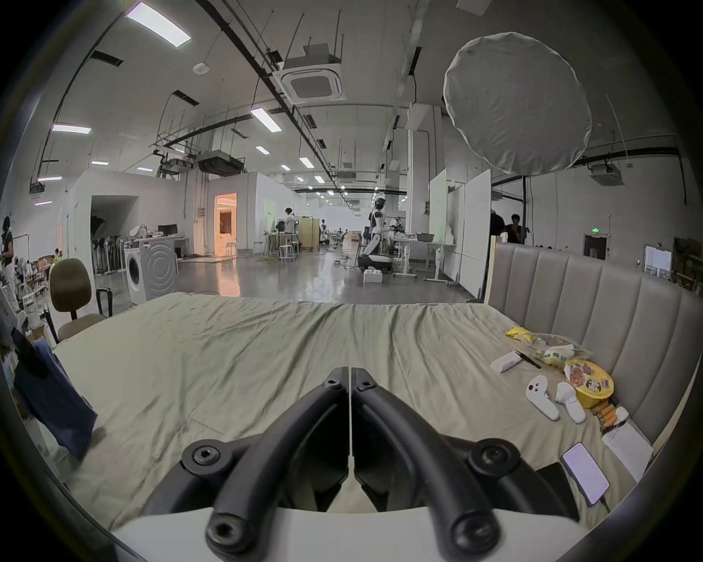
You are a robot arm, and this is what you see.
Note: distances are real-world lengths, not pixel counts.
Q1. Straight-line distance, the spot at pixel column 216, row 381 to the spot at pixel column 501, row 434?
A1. 64.8 centimetres.

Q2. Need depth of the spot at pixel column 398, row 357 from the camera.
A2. 57.6 centimetres.

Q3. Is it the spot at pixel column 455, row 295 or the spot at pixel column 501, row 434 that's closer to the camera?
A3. The spot at pixel column 501, row 434.

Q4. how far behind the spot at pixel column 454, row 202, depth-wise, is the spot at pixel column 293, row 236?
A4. 301.5 centimetres.

